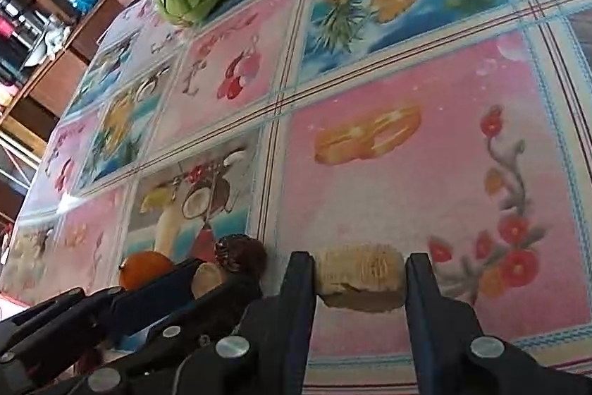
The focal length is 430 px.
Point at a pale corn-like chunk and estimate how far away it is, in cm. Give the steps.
Location: (361, 277)
Edges: (357, 244), (361, 311)
Span in pixels = √((361 - 357)² + (311 - 244)²) = 67 px
Actual span ≈ 1.9 cm
Distance = focal length · actual span / span in pixels = 430 · 1.9 / 67 = 12.2 cm
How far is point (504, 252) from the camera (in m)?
0.13
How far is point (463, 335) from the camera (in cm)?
8.4
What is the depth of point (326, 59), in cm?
24.1
